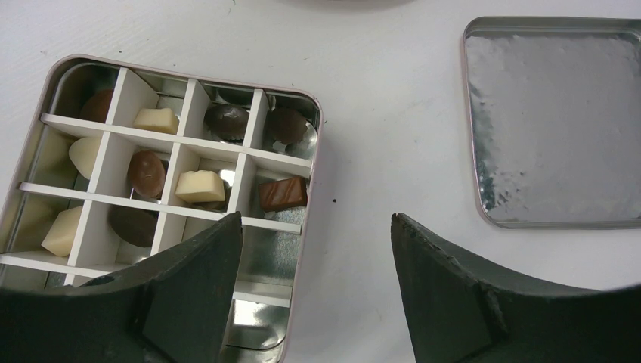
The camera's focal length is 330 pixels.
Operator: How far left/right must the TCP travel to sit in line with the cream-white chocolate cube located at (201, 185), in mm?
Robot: 75 to the left
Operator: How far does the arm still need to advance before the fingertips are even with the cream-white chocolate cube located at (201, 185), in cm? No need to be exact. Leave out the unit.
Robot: 5
